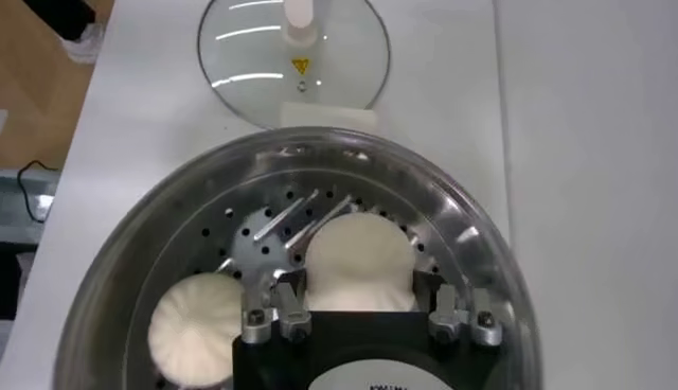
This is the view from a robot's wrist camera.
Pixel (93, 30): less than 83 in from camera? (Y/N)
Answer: Y
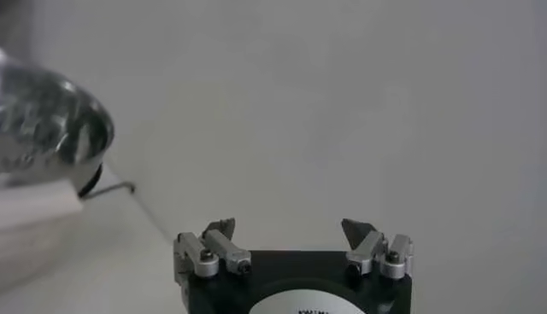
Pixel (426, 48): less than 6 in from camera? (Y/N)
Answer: N
